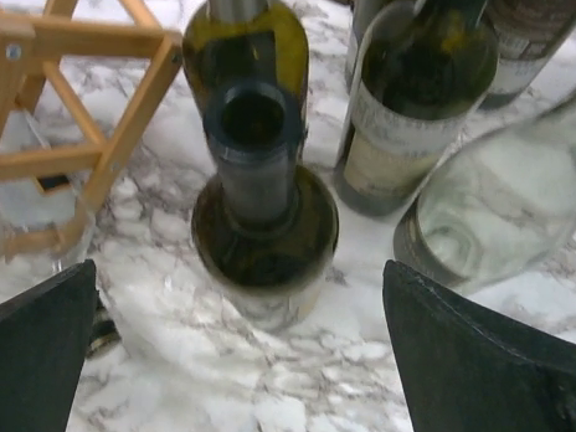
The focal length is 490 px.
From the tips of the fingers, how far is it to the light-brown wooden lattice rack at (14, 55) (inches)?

6.7 in

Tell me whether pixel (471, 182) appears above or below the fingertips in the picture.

above

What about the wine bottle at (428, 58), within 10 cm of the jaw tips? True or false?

false

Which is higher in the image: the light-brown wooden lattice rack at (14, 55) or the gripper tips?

the light-brown wooden lattice rack at (14, 55)

